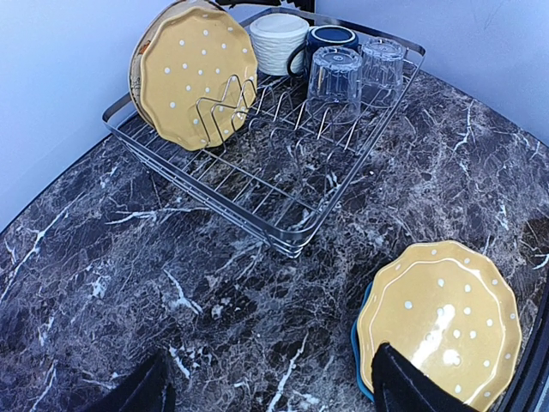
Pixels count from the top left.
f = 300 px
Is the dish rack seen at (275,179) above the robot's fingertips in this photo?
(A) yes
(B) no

A

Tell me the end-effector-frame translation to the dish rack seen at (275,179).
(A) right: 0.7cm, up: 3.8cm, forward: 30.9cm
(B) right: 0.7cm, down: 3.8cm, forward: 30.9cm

B

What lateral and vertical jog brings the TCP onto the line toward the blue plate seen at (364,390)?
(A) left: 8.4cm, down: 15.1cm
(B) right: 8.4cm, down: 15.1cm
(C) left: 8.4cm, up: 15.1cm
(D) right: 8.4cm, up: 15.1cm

B

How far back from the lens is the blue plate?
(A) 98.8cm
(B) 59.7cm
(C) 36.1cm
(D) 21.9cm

D

